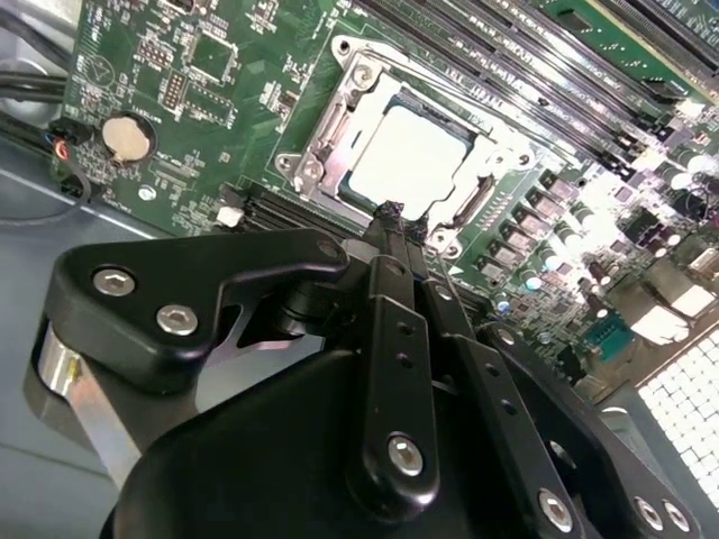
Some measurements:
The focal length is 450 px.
How far is point x=617, y=373 away from the metal cover seen at x=319, y=146? [meters] Reply in plain English. Answer: 0.201 m
What's the z-distance of point x=440, y=168 from the camera? [meters] Reply in plain English. Answer: Roughly 0.198 m from the viewpoint.
Need depth of the green board seen at x=202, y=101 from the camera. [meters] Reply in plain English. Answer: The camera is 0.191 m from the green board seen at x=202, y=101.
The seated chip seen at x=413, y=156 — depth? [meters] Reply in plain English. Answer: Close to 0.195 m.
Work out how far the seated chip seen at x=413, y=156 is from the green board seen at x=202, y=101. [meters] Reply in plain English. Answer: Around 0.094 m, point to point.
Tell me how far into the scene the metal cover seen at x=319, y=146 sits, measured from the camera. [meters] Reply in plain English. Answer: That's 0.195 m.
From where the camera stands, is point x=36, y=366 or point x=525, y=17 closer? Reply in plain English. Answer: Point x=36, y=366 is closest.
Estimate the distance that separates point x=116, y=39 and point x=440, y=168. [meters] Reply in plain English. Answer: Best guess: 0.144 m.
